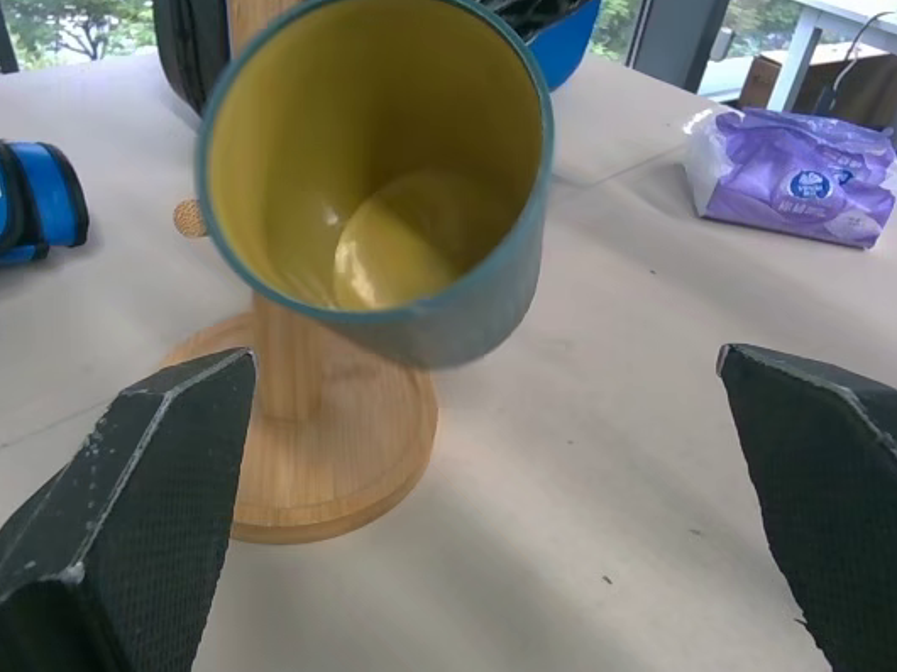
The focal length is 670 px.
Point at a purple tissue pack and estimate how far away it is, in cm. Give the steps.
Location: (794, 175)
Opposite edges: (780, 232), (803, 116)
Apparent size = sqrt((803 - 780)^2 + (232 - 116)^2) = 118 px
Physical size: about 7.8 cm
Depth = focal length * physical size / apparent size = 670 * 7.8 / 118 = 44.3 cm
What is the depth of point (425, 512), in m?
0.251
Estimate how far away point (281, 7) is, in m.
0.168
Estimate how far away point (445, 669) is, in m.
0.205
